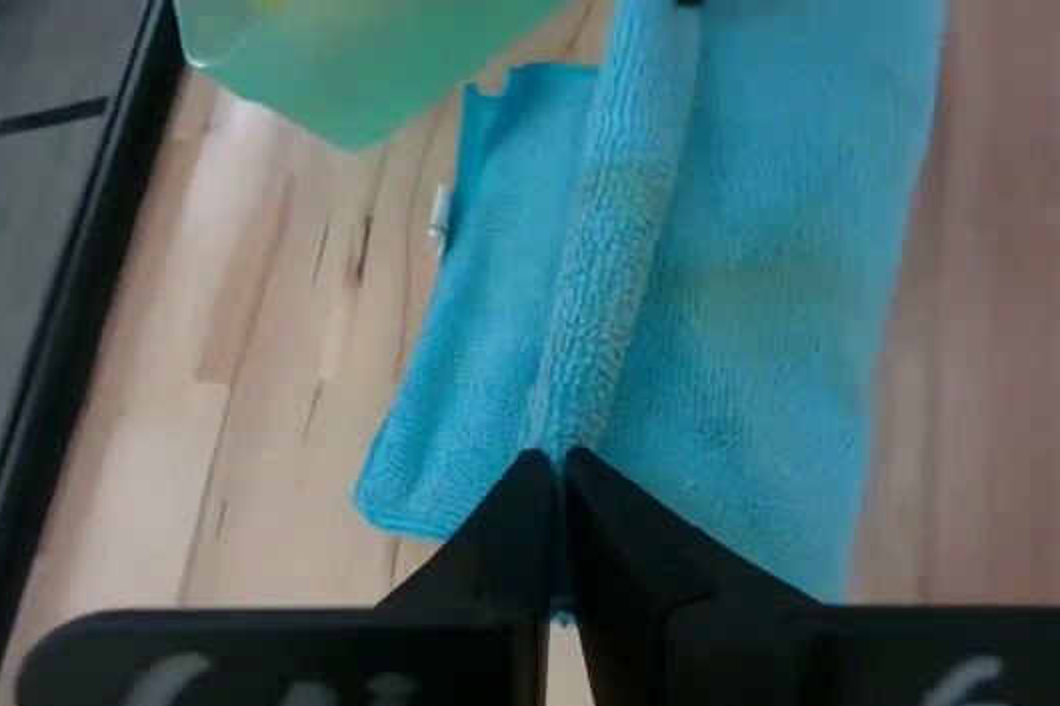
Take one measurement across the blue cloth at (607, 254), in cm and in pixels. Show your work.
True size ≈ 12.3 cm
Endpoints: (452, 226), (887, 306)
Apparent size = √((887 − 452)² + (306 − 226)²) = 442 px
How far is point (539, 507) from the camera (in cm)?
8.2
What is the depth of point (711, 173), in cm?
14.4
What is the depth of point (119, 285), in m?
0.302
